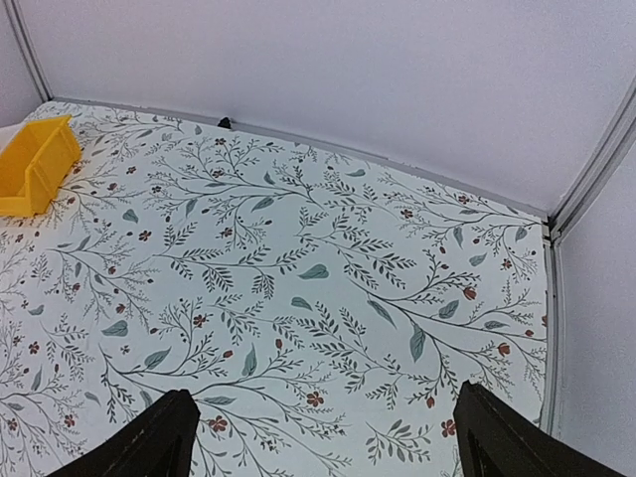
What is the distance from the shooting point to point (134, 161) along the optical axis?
0.47 metres

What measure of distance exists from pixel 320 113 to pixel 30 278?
47.7 centimetres

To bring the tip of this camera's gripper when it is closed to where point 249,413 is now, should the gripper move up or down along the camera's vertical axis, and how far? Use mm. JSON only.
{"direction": "down", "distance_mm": 105}

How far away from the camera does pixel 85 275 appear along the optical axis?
1.127 ft

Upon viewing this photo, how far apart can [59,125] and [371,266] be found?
1.704 feet

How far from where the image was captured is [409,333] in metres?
0.32

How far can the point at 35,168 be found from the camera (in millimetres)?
362

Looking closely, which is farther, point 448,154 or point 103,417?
point 448,154

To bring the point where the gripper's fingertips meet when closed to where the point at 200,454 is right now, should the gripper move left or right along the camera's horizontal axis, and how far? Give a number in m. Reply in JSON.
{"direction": "left", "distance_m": 0.105}

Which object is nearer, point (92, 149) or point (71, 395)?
point (71, 395)

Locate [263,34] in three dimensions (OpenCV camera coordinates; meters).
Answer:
(-0.076, -0.278, 0.407)

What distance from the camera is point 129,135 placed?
1.675ft

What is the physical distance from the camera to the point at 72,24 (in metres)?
0.47

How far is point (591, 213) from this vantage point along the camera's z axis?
36.7cm

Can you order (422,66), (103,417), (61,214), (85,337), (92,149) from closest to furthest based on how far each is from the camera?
(103,417) < (85,337) < (422,66) < (61,214) < (92,149)

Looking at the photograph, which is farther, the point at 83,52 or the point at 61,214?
the point at 83,52

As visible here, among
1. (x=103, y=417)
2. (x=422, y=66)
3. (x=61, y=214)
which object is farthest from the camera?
(x=61, y=214)

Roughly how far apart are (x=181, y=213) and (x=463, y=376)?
1.227ft

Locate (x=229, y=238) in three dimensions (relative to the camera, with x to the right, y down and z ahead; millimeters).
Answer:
(-105, 2, 384)

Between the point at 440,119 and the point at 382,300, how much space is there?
0.26 meters

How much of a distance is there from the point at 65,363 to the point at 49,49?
0.73m

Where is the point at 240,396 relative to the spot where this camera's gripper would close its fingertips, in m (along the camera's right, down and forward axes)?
(-0.072, 0.092, 0.184)

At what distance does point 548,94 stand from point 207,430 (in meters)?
0.52

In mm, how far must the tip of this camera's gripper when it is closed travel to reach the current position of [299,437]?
205

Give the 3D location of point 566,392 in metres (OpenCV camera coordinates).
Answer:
(0.270, 0.170, 0.273)

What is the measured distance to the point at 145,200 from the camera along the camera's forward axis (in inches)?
16.47

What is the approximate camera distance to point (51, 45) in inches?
20.78
